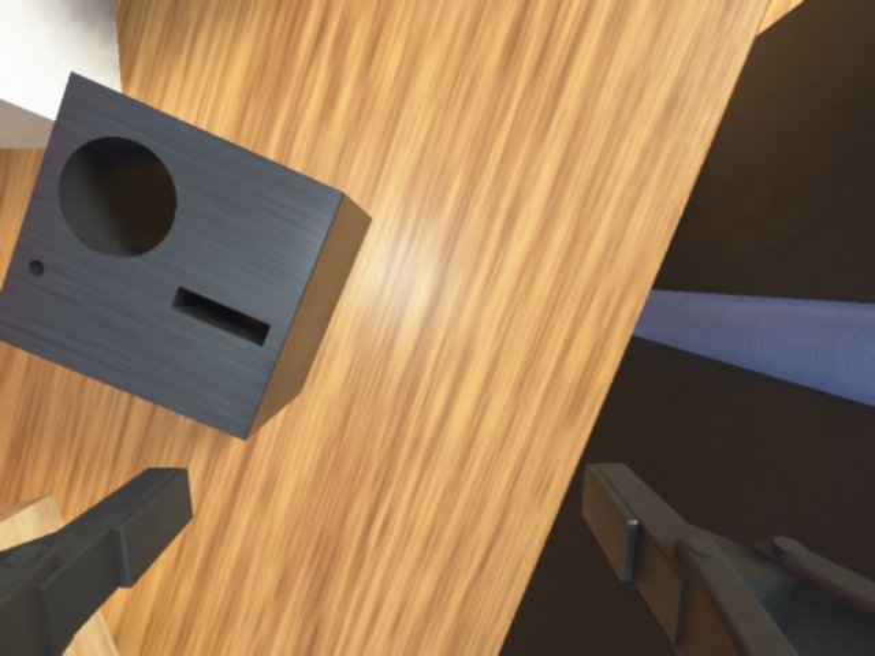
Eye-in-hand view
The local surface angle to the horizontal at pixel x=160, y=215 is 90 degrees.
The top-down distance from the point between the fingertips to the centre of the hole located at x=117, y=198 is 126 mm.
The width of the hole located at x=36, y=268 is 6 mm.
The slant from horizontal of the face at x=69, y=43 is 90 degrees.
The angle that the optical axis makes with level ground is 83 degrees.
